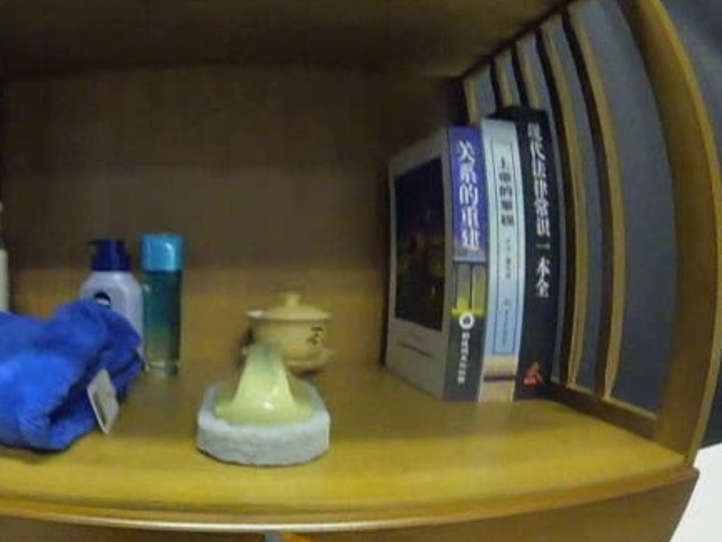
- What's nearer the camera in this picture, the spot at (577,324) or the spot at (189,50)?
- the spot at (577,324)
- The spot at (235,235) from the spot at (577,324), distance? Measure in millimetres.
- 359 millimetres
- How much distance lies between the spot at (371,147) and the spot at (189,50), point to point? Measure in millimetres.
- 231 millimetres
